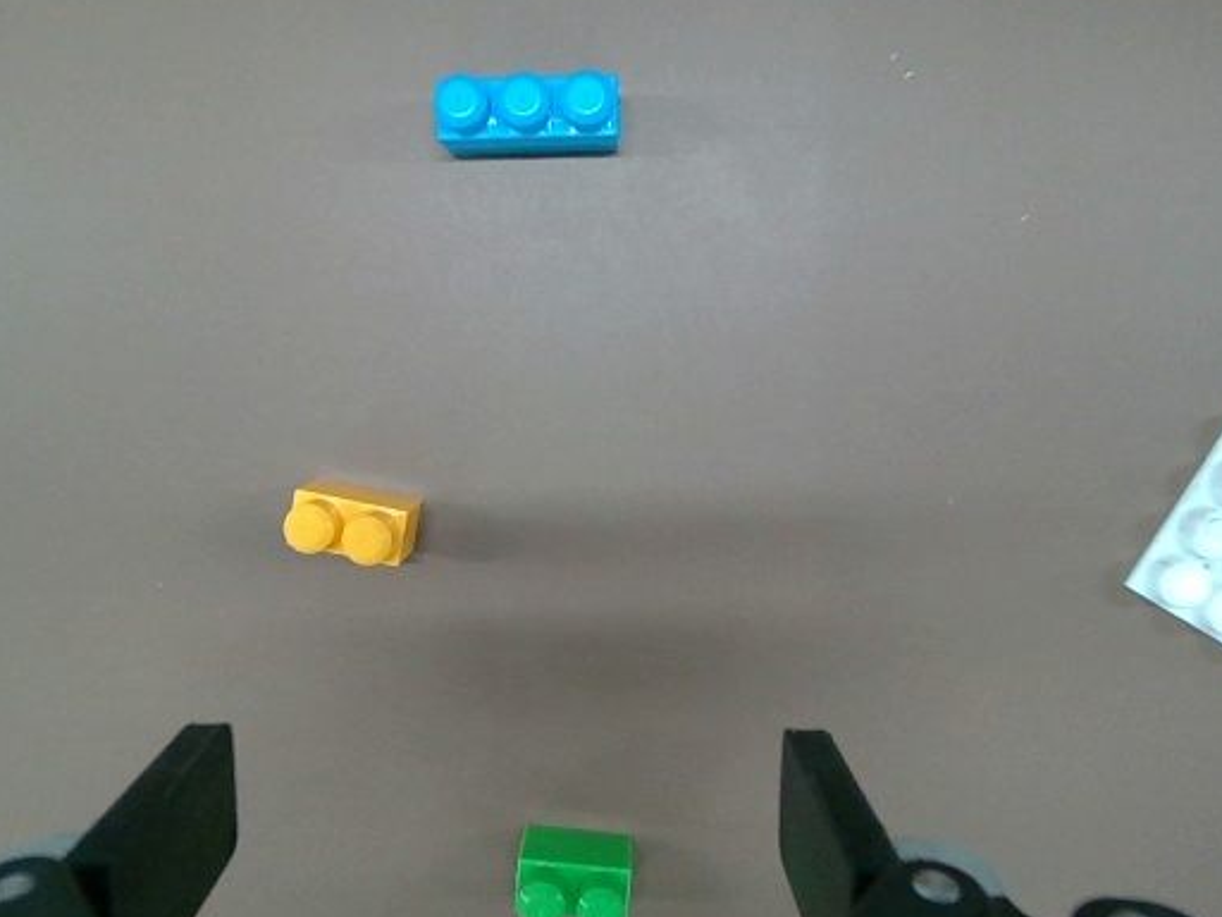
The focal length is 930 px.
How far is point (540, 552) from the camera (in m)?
0.53
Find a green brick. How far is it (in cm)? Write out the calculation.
Location: (576, 877)
Edge pixels: (517, 875), (631, 885)
Apparent span = sqrt((631 - 517)**2 + (885 - 875)**2) = 114 px
Real span ~ 6.2 cm
Distance from the camera = focal length * real span / apparent span = 930 * 6.2 / 114 = 50.6 cm
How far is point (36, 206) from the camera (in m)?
0.52
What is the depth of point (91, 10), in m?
0.51
